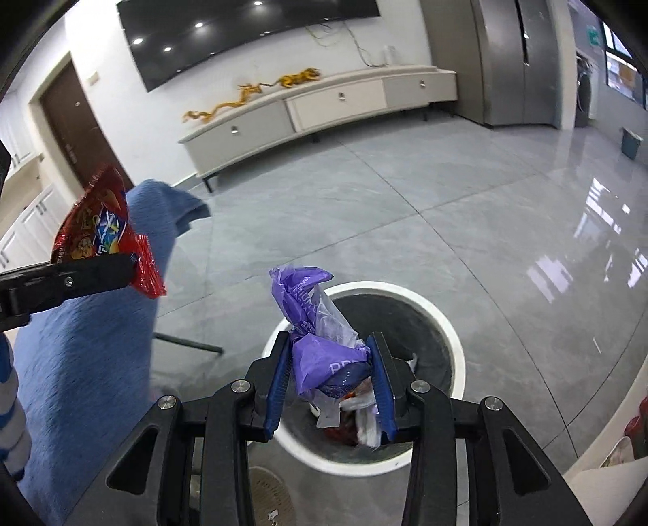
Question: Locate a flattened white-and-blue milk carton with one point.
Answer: Not in the image.

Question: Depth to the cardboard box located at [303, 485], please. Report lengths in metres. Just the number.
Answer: Not visible.

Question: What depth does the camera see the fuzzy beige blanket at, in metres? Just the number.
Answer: Fuzzy beige blanket not found.

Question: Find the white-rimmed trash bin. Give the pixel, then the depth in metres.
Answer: [456, 344], 0.252 m

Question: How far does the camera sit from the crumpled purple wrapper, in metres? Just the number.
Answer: 0.103

